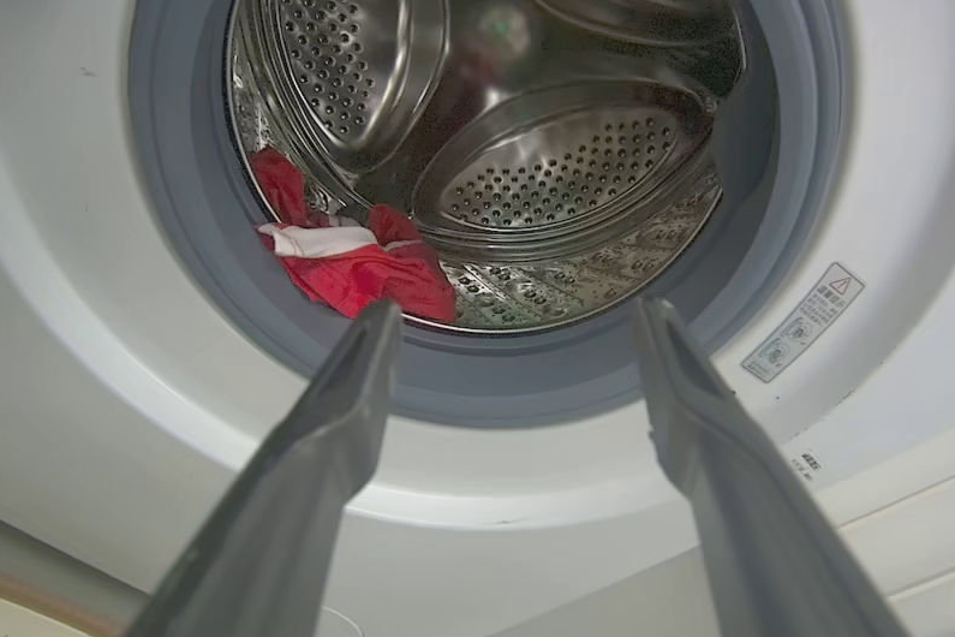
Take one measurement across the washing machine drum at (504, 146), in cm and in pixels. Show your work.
Real size ≈ 33.6 cm
Opposite edges: (138, 146), (840, 146)
Apparent size = 840 - 138 = 702 px
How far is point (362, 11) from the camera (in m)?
0.605
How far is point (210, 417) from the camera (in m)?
0.377
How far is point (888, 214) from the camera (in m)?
0.300
